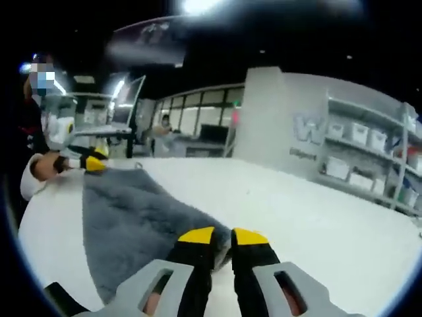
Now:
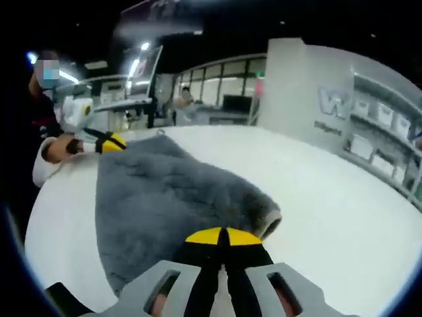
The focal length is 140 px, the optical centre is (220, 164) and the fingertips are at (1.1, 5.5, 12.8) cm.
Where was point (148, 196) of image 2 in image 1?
[128, 227]
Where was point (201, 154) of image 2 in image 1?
[175, 188]
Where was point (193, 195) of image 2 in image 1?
[166, 227]
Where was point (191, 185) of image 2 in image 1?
[165, 218]
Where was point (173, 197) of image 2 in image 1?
[150, 229]
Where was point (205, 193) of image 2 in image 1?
[175, 225]
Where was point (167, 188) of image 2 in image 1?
[144, 221]
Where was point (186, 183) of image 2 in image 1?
[160, 216]
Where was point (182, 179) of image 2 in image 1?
[157, 213]
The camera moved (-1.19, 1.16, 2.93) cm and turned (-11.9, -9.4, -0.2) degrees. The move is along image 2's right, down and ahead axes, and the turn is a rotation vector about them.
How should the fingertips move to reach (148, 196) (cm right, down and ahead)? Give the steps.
In image 1: (128, 227)
Lens distortion: too large to triangulate
Depth ≈ 13.6 cm
Right of the camera ≈ -7.8 cm
Down from the camera ≈ 3.5 cm
Offset = (right, down, depth) - fingertips = (-7.8, 3.5, 13.6) - (1.1, 5.5, 12.8) = (-8.9, -2.0, 0.8) cm
If I closed now, would that point be between the fingertips? no
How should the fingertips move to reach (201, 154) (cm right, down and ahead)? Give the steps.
In image 1: (175, 188)
Lens distortion: small
Corrected for the turn = (175, 188) rotated by (11.9, 9.4, 0.2) degrees = (200, 158)
Parallax in y = 158 - 154 = 4 px, too small to triangulate
Depth ≈ 34.8 cm
Right of the camera = (x - centre x) * depth / focal length = (201 - 220) * 34.8 / 140 = -4.7 cm
Down from the camera = (y - centre y) * depth / focal length = (154 - 164) * 34.8 / 140 = -2.5 cm
Offset = (right, down, depth) - fingertips = (-4.7, -2.5, 34.8) - (1.1, 5.5, 12.8) = (-5.8, -8.0, 22.0) cm
If I closed now, would that point be between the fingertips? no
